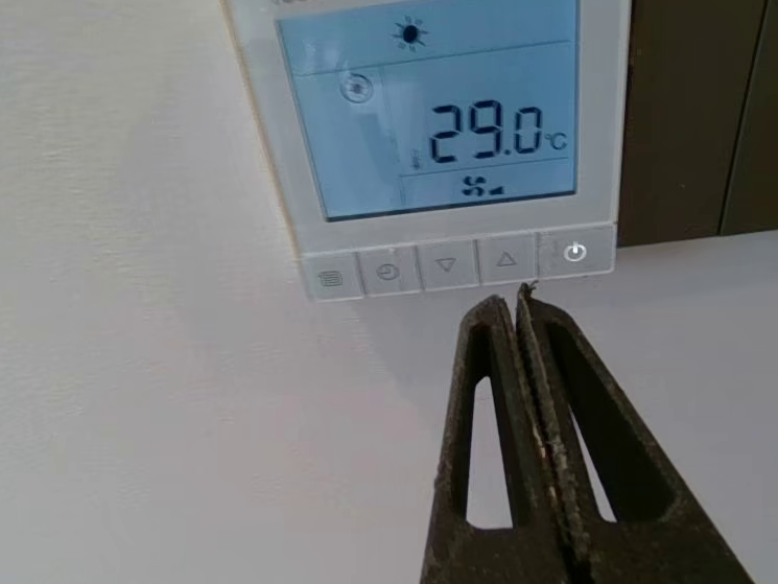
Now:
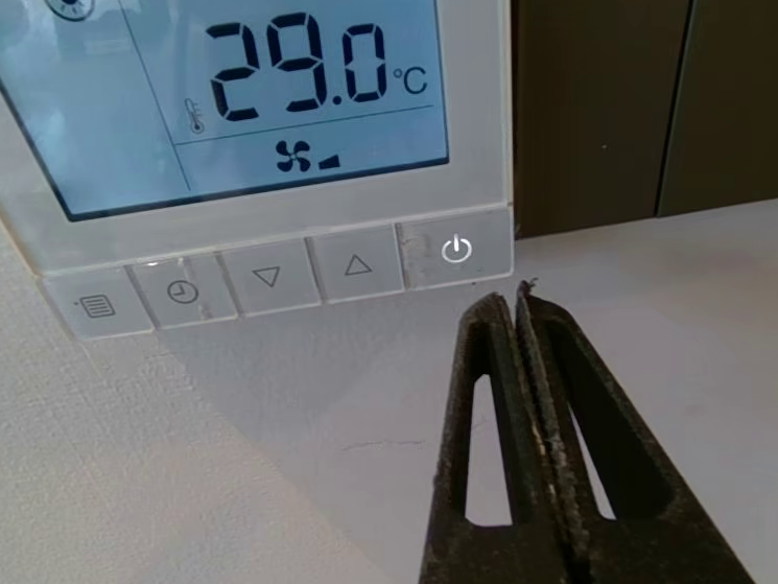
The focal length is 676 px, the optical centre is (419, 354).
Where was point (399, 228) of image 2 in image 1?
[537, 236]
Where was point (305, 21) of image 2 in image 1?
[494, 104]
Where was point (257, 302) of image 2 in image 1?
[435, 281]
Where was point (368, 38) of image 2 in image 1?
[532, 115]
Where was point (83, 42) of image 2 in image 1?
[359, 115]
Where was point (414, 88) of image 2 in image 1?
[557, 146]
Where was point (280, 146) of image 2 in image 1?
[466, 179]
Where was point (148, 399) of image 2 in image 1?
[337, 351]
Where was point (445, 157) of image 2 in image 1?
[573, 190]
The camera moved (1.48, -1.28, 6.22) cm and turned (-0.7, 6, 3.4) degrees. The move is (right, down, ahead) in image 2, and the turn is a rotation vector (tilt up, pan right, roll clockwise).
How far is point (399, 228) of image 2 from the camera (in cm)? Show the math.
In image 1: (537, 236)
Lens distortion: small
Without the rotation = (537, 236) rotated by (0.7, -6, -3.4) degrees = (458, 224)
Disparity in x = 458 − 399 = 59 px
Pixels from centre = 458 − 419 = 39 px
Depth = (focal length × move right − pixels from centre × move ahead) / disparity = (676 × 1.48 − 39 × 6.22) / 59 = (1000.48 − 242.58) / 59 = 757.9 / 59 = 12.8 cm
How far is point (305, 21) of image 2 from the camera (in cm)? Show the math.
In image 1: (494, 104)
Lens distortion: small
Without the rotation = (494, 104) rotated by (0.7, -6, -3.4) degrees = (408, 94)
Disparity in x = 408 − 305 = 103 px
Pixels from centre = 408 − 419 = -11 px
Depth = (focal length × move right − pixels from centre × move ahead) / disparity = (676 × 1.48 − (-11) × 6.22) / 103 = (1000.48 − (-68.42)) / 103 = 1068.9 / 103 = 10.4 cm
